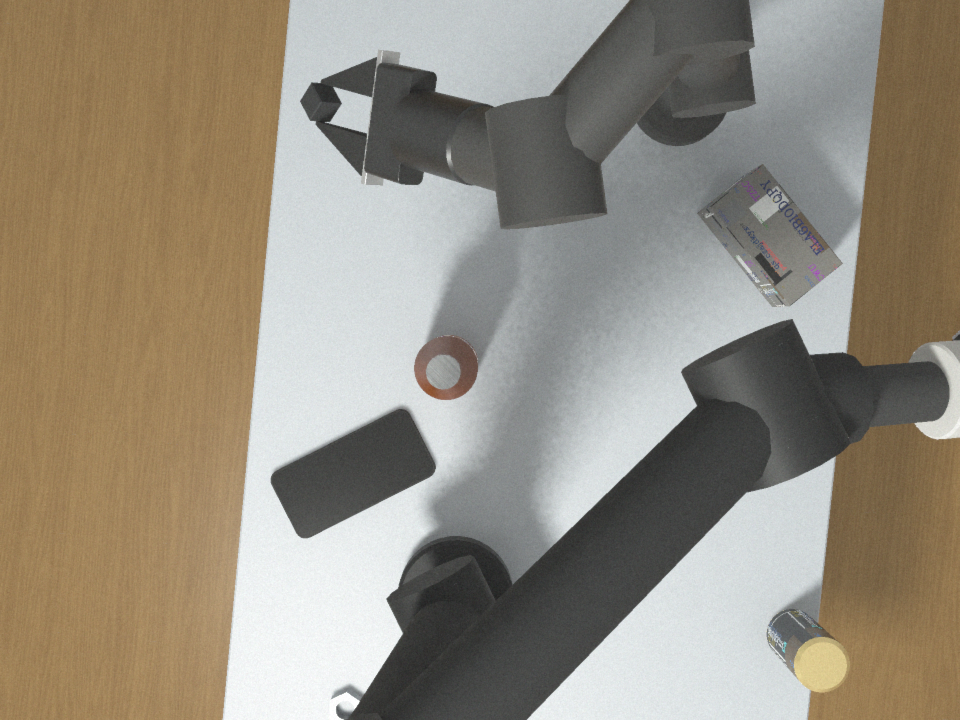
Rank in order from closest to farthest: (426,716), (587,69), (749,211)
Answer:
(426,716), (587,69), (749,211)

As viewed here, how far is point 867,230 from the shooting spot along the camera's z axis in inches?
82.89

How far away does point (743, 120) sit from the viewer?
141.1 cm

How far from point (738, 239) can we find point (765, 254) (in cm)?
3.0

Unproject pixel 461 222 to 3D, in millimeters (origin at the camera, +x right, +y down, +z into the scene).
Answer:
(-19, -142, 1414)

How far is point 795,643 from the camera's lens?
4.313ft

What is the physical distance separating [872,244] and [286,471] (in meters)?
1.102

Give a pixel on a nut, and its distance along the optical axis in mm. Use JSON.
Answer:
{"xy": [339, 698], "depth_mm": 1412}

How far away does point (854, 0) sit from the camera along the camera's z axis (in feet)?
4.617

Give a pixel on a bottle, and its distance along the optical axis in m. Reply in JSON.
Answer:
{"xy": [446, 367], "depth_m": 1.188}

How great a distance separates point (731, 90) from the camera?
46.60 inches

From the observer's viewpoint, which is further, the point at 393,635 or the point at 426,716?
the point at 393,635

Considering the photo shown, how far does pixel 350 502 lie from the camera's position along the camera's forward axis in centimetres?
141.5

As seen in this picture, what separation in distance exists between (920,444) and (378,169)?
131.8cm

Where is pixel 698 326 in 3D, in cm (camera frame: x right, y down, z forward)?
(22.7, -3.5, 141.7)

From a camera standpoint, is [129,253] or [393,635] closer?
[393,635]

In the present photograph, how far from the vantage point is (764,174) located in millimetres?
1331

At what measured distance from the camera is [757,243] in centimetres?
133.3

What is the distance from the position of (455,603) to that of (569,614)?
1.137 feet
